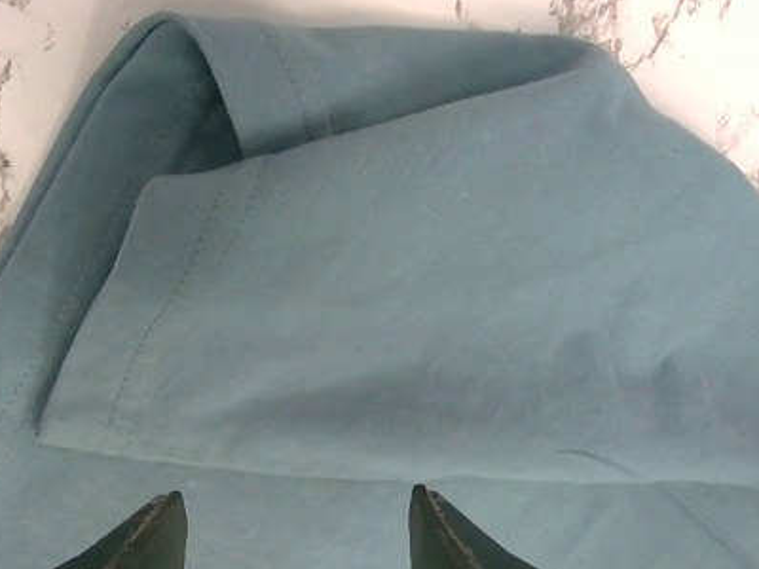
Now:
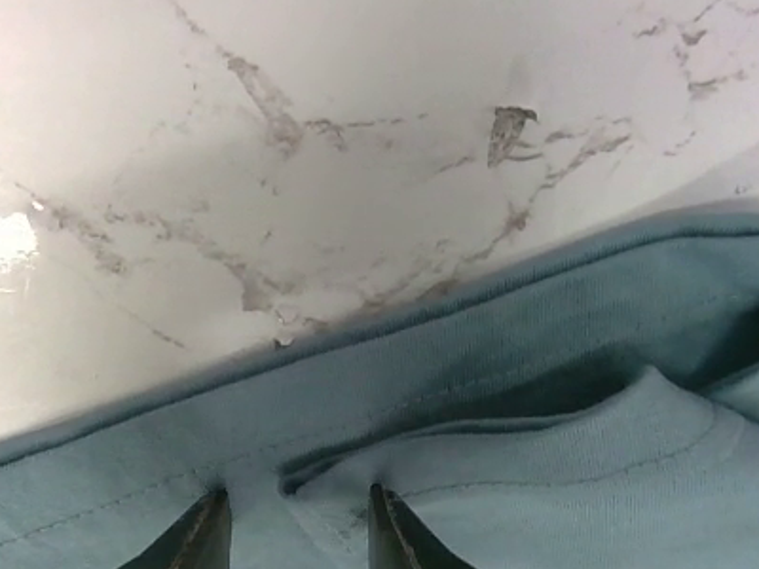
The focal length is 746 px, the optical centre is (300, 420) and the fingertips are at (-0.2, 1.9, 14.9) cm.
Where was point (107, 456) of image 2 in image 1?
out of view
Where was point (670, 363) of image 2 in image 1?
[207, 161]
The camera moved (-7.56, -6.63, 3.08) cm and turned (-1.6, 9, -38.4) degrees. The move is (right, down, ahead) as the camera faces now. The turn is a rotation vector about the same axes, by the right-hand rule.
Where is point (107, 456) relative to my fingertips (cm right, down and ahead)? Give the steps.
In image 1: out of view, so can't triangulate
Depth by eye ≈ 13.7 cm
Right of the camera = (x - centre x) × depth / focal length = (107 - 300) × 13.7 / 746 = -3.5 cm
Down from the camera = (y - centre y) × depth / focal length = (456 - 420) × 13.7 / 746 = 0.7 cm
Offset = (right, down, depth) - fingertips = (-3.5, 0.7, 13.7) - (-0.2, 1.9, 14.9) = (-3.3, -1.2, -1.2) cm
Would closing now pinch that exact spot? maybe
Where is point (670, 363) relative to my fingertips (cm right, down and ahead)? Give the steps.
In image 1: (207, 161)
Lens distortion: small
Corrected for the turn = (207, 161) rotated by (1.6, -9, 38.4) degrees = (287, 95)
Shift in x = 287 - 670 = -383 px
Pixels from centre = 287 - 300 = -13 px
Depth = (focal length × move right - pixels from centre × move ahead) / shift = (746 × (-7.56) - (-13) × 3.08) / (-383) = (-5639.76 - (-40.04)) / (-383) = -5599.72 / (-383) = 14.6 cm
Right of the camera = (x - centre x) × depth / focal length = (670 - 300) × 14.6 / 746 = 7.2 cm
Down from the camera = (y - centre y) × depth / focal length = (363 - 420) × 14.6 / 746 = -1.1 cm
Offset = (right, down, depth) - fingertips = (7.2, -1.1, 14.6) - (-0.2, 1.9, 14.9) = (7.4, -3.0, -0.3) cm
Would closing now pinch that exact spot? no
